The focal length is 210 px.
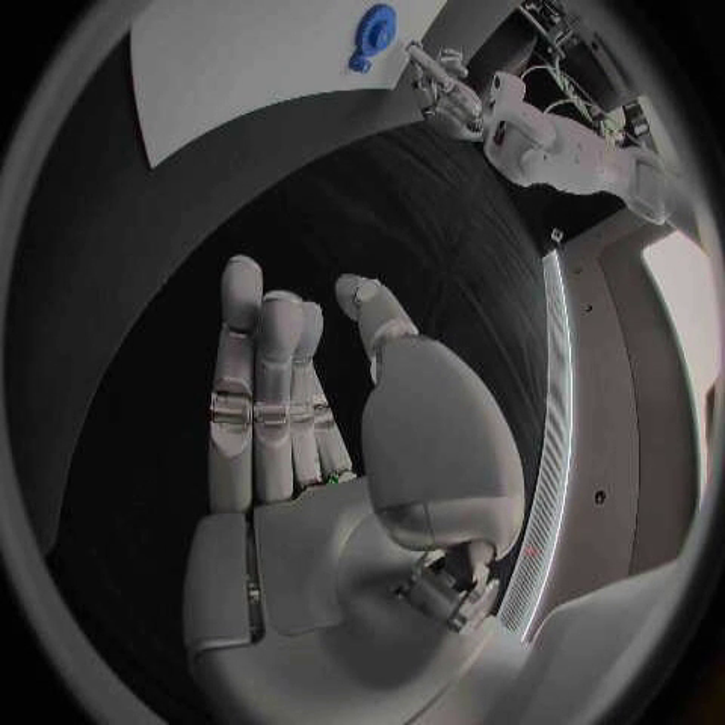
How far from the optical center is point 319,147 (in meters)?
0.243

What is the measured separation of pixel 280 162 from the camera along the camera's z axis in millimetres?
204

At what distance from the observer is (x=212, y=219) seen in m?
0.174

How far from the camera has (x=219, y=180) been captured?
5.75 inches
